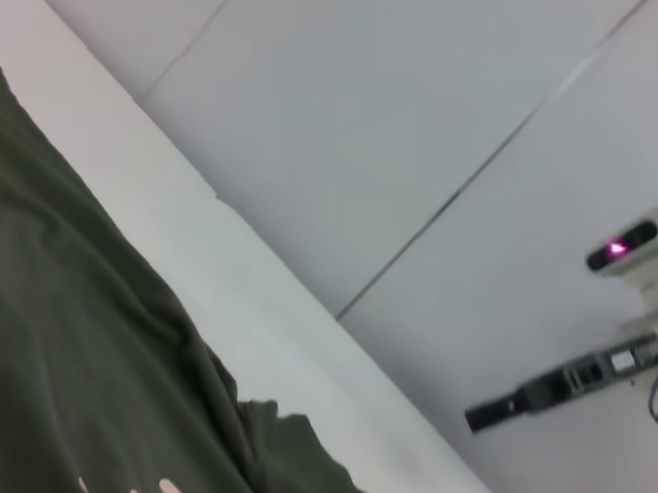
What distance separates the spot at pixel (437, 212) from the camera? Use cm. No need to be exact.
89 centimeters

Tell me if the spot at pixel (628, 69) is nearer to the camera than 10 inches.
no

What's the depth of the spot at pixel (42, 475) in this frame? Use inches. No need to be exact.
13 inches

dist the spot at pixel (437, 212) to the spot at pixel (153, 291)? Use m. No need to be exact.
0.44 meters

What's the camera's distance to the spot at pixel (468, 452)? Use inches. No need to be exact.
34 inches

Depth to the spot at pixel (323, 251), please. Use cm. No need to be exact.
93 centimeters

